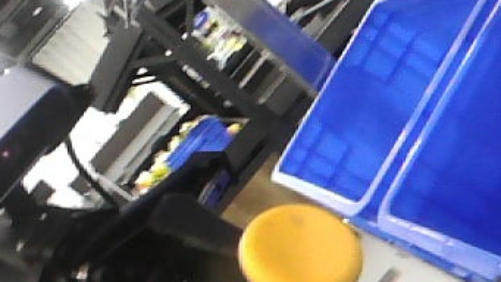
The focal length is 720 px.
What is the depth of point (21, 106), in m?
0.266
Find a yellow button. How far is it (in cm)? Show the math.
Location: (300, 254)
Opposite edges: (242, 233), (359, 274)
Apparent size = √((359 − 242)² + (274 − 233)²) = 124 px
Physical size ≈ 3.9 cm
Depth = focal length × physical size ÷ apparent size = 720 × 3.9 ÷ 124 = 22.6 cm
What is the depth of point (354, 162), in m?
1.094
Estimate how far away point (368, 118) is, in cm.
109.6
